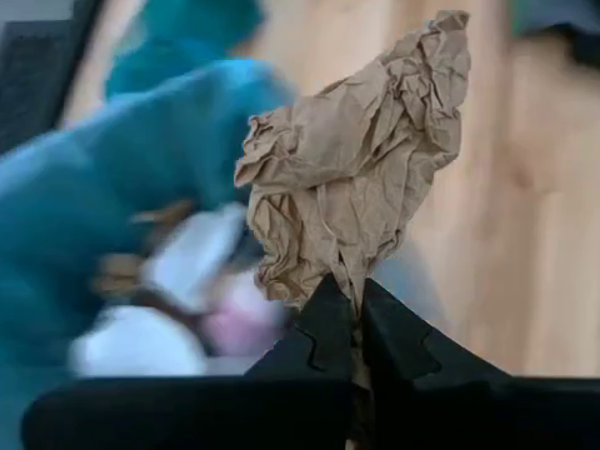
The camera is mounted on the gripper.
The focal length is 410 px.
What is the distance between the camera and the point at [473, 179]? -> Maybe 37.0 centimetres.
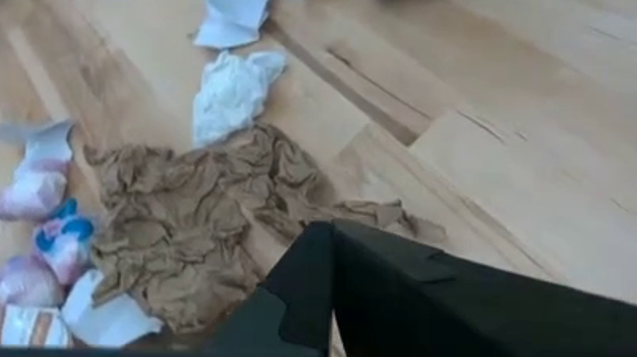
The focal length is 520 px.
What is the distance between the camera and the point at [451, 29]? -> Maybe 31.5 centimetres.
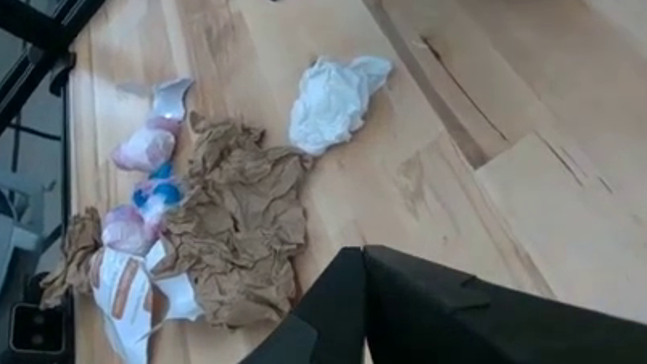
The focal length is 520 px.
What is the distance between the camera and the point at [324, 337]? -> Maybe 6.8 centimetres.
